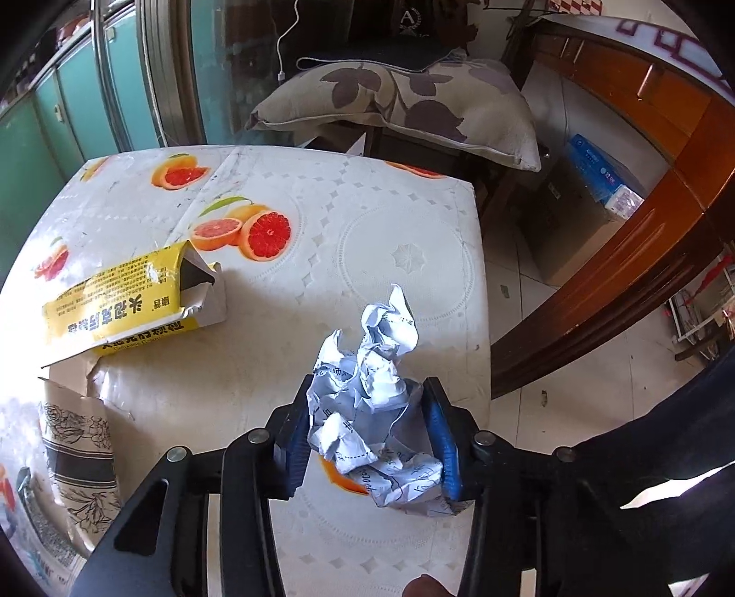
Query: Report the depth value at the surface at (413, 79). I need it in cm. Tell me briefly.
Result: Around 34.1 centimeters.
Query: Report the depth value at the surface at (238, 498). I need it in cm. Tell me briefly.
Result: Around 5.1 centimeters.
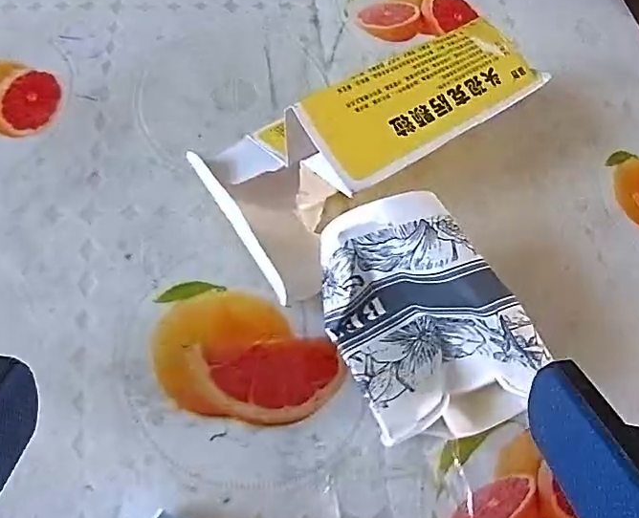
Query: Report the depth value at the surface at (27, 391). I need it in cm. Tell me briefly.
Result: Around 10.2 centimeters.
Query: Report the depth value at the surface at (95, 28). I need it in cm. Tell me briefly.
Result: Around 27.1 centimeters.
